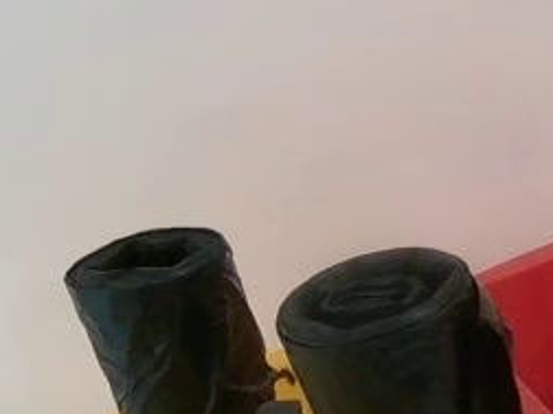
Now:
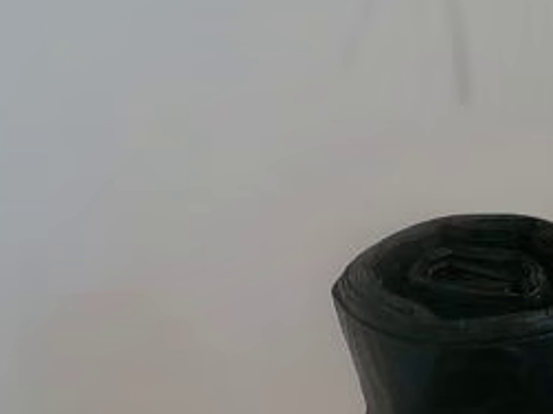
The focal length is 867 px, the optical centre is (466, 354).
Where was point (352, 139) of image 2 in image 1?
out of view
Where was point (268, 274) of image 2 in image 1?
out of view
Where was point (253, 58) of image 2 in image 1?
out of view
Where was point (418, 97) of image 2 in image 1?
out of view
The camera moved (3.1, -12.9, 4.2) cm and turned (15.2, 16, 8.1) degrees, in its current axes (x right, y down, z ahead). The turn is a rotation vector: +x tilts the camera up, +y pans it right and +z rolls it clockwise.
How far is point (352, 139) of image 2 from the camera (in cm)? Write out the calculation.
Same point in image 1: out of view, so can't triangulate
Depth by eye ≈ 40.7 cm
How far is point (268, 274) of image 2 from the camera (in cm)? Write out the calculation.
Same point in image 1: out of view, so can't triangulate
Depth by eye ≈ 39.9 cm
